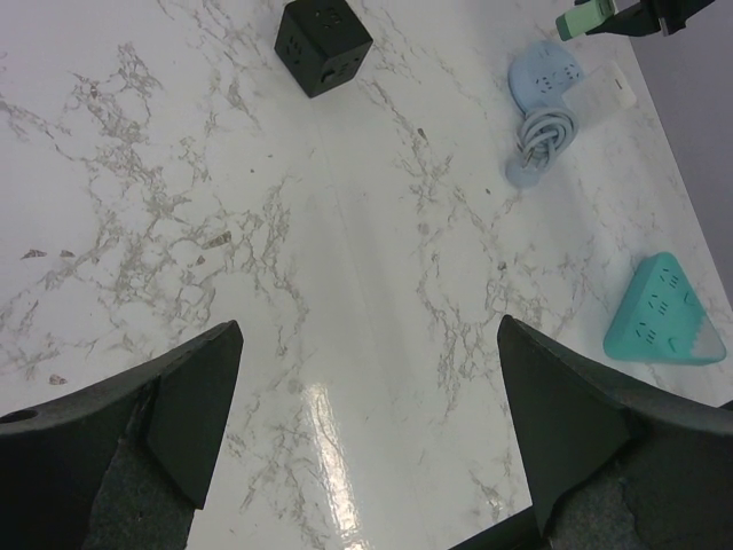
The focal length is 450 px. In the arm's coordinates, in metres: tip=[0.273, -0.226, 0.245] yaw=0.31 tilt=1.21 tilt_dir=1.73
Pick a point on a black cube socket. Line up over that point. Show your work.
Black cube socket: at (324, 42)
Where the gripper would land: (262, 381)
Gap right in the image ≈ 0.020 m
Gap up in the image ≈ 0.277 m
Image right, in the arm's axes = (cos(yaw), sin(yaw)) = (cos(0.31), sin(0.31)) = (0.952, 0.305)
Image up, in the arm's axes = (-sin(yaw), cos(yaw)) = (-0.305, 0.952)
Move = gap right * image right + gap up * image up = 0.020 * (0.952, 0.305) + 0.277 * (-0.305, 0.952) = (-0.065, 0.270) m
New position = tip + move = (0.273, -0.226) + (-0.065, 0.270) = (0.208, 0.044) m
Length of the move = sqrt((-0.065)^2 + 0.270^2) = 0.278 m
Lined up already (within 0.02 m)? 0.278 >= 0.02, so no
